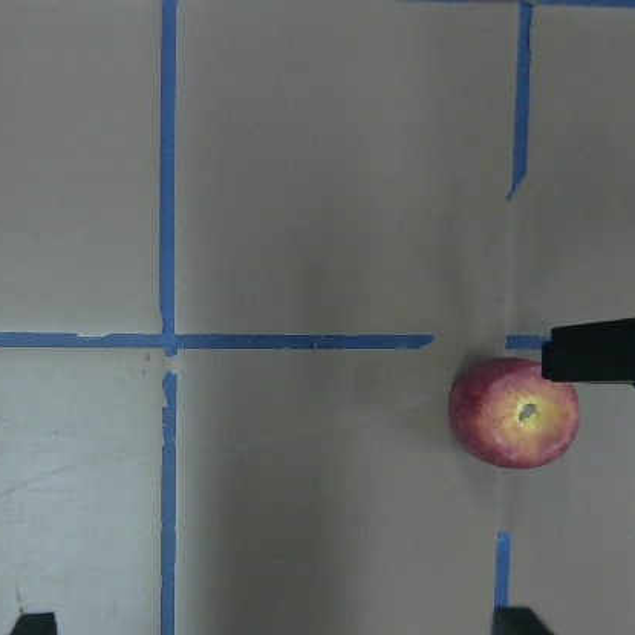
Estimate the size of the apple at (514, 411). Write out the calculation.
Real size ≈ 6.8 cm
Edges: (514, 358), (514, 467)
Apparent size = 467 - 358 = 109 px
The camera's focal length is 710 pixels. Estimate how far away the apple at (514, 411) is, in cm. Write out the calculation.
Depth = focal length · real size / apparent size = 710 · 6.8 / 109 = 44.3 cm
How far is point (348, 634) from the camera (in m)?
0.509
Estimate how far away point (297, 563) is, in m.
0.504
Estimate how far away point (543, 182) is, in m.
0.491
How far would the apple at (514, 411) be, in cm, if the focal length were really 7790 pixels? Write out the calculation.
Depth = focal length · real size / apparent size = 7790 · 6.8 / 109 = 486.0 cm
